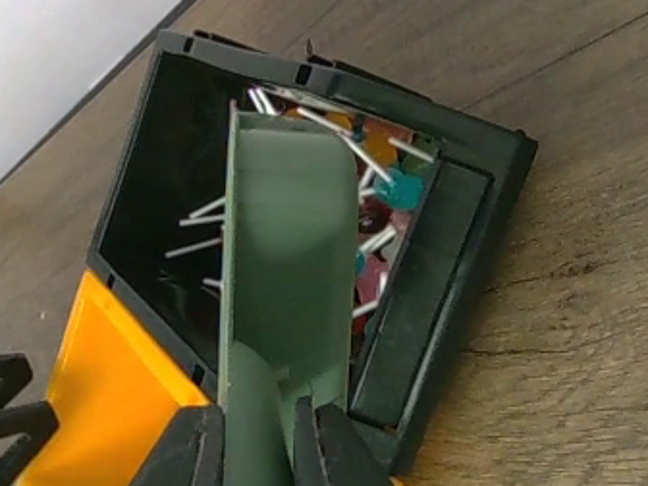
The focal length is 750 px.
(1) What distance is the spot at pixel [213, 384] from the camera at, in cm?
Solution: 26.5 cm
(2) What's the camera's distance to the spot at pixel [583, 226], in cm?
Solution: 25.6 cm
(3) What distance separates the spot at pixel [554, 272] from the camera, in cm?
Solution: 26.2 cm
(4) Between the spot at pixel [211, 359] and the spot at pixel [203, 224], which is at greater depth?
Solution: the spot at pixel [203, 224]
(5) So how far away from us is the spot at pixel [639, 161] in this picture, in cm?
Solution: 24.5 cm
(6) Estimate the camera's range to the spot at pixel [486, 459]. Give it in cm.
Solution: 27.1 cm
